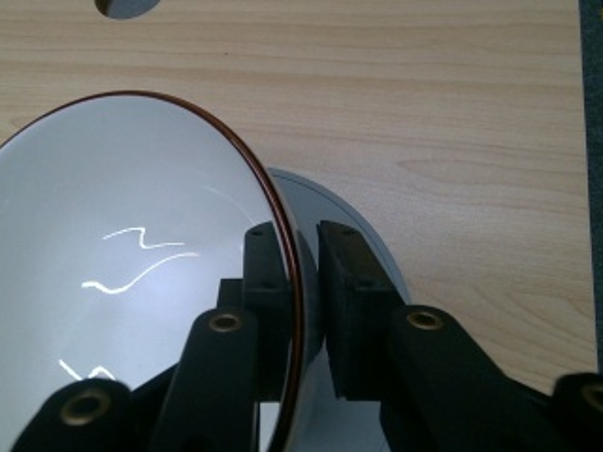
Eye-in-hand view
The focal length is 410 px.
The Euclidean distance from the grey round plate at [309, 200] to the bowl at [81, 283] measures 105 mm.
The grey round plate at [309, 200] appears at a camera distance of 190 mm.
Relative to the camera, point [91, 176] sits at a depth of 144 mm.
